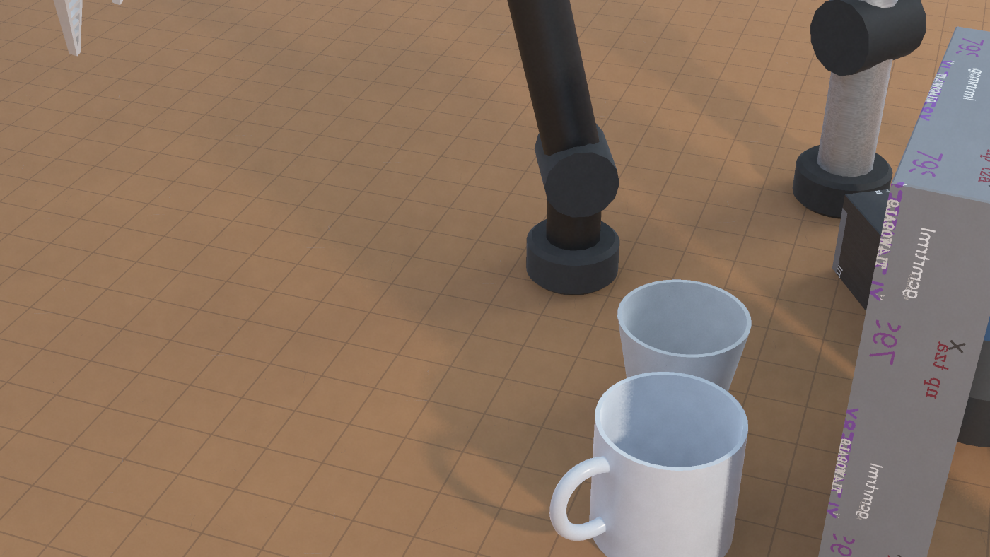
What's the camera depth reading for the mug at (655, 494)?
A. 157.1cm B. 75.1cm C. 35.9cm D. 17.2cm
B
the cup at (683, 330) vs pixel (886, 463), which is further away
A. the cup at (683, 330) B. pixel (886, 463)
A
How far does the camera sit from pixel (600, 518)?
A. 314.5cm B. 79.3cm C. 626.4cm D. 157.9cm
B
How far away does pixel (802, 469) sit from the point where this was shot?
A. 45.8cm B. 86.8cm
B
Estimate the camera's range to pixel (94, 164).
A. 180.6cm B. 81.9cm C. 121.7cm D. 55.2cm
C
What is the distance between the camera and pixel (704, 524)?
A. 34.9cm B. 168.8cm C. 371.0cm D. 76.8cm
D
